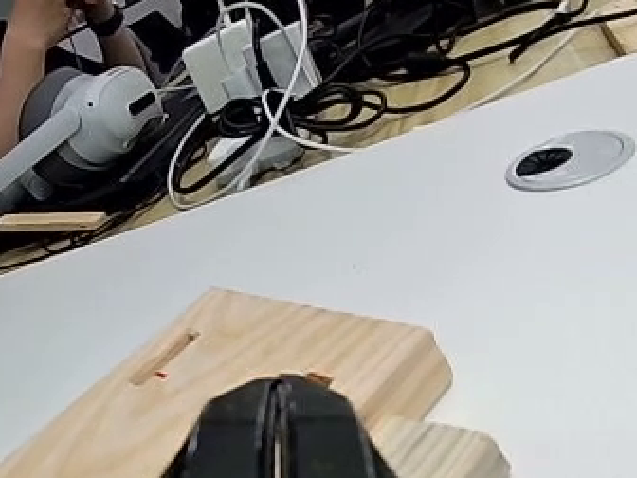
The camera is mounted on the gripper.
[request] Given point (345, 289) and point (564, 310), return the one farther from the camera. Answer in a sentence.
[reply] Point (345, 289) is further away.
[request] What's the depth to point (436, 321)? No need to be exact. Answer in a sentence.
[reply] It's about 24 centimeters away.
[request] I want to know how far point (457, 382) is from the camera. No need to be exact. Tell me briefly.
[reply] Close to 21 centimeters.
